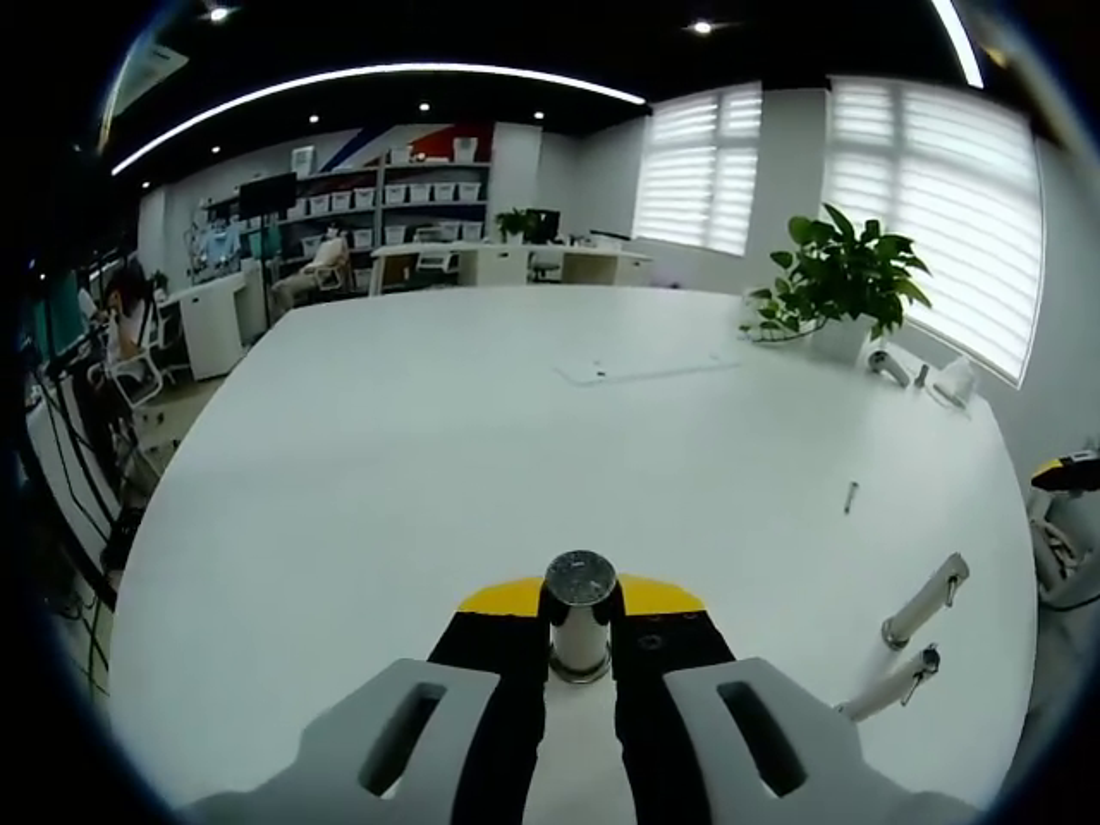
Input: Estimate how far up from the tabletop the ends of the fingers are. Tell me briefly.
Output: The tips are 5.4 cm up.
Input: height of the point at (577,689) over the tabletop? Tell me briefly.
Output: Its height is 0.0 cm.
